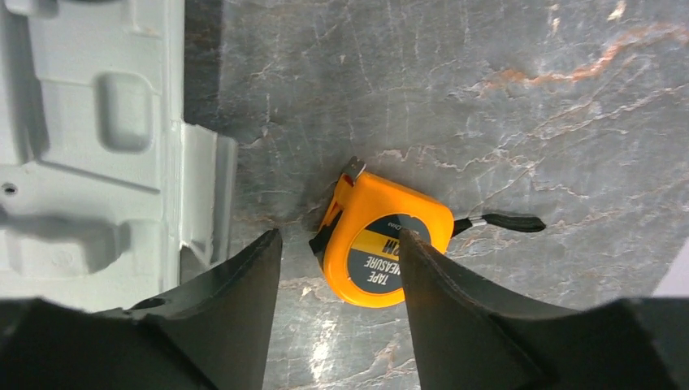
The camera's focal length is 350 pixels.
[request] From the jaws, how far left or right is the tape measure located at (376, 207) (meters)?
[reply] right 0.015m
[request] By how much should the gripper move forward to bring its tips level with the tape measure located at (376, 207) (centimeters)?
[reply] around 0.9cm
